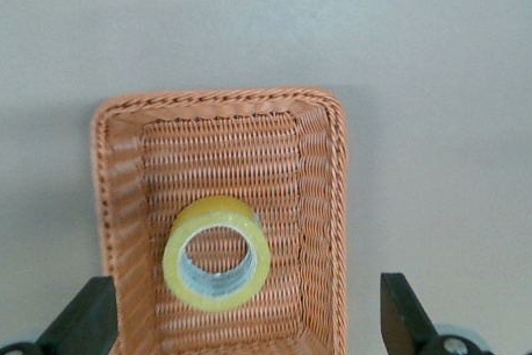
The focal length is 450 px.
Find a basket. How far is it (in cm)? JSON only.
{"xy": [268, 148], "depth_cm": 49.5}
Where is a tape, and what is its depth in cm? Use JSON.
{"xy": [209, 291], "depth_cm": 47.6}
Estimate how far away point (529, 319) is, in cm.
57.0
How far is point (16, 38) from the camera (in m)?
0.450
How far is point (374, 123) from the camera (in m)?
0.507
